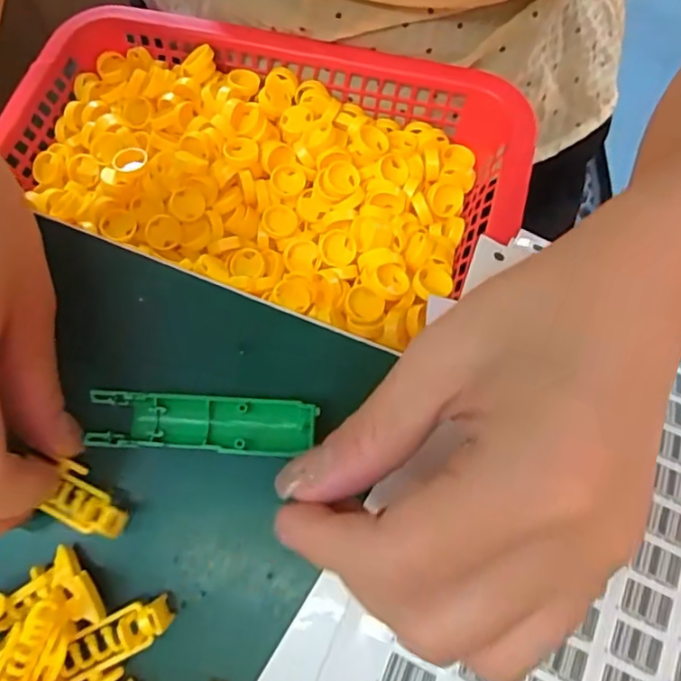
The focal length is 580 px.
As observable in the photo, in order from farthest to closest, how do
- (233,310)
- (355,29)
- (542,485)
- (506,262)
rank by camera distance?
1. (355,29)
2. (506,262)
3. (233,310)
4. (542,485)

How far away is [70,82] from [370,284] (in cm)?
22.4

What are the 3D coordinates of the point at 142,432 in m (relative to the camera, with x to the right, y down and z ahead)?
(-0.072, 0.032, 0.206)

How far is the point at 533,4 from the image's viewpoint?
296mm

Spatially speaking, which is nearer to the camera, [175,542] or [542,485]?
[542,485]

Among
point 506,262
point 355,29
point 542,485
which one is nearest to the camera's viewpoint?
point 542,485

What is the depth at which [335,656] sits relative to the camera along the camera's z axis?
0.198 meters

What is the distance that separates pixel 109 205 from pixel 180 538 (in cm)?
18.5

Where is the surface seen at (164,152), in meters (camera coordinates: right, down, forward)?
(-0.098, -0.105, 0.301)

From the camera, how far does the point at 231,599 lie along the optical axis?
0.658 ft

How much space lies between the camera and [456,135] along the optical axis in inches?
12.97

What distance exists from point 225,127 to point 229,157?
18 millimetres

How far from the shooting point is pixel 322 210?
31.5cm

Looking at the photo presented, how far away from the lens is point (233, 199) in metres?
0.312

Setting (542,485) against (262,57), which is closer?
(542,485)

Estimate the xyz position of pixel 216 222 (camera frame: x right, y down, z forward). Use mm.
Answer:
(-69, -67, 309)

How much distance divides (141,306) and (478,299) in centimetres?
12.5

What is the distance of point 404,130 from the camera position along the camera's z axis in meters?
0.332

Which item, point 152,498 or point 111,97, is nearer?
point 152,498

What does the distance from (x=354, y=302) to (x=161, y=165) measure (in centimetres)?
13.0

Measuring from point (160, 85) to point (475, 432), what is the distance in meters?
0.278

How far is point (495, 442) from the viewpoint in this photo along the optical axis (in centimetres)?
13.6

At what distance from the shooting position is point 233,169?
1.003 feet
